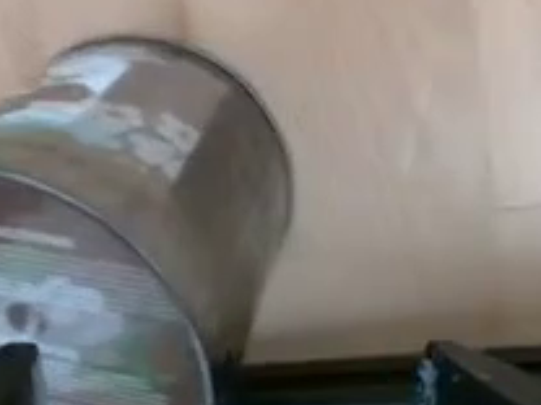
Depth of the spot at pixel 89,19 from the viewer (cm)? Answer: ~20.8 cm
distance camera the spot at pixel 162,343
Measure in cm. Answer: ~13.8 cm
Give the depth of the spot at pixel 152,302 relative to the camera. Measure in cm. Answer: ~13.6 cm
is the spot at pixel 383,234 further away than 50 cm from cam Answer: no
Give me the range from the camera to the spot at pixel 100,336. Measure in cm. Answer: ~13.8 cm
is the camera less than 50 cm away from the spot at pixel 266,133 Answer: yes
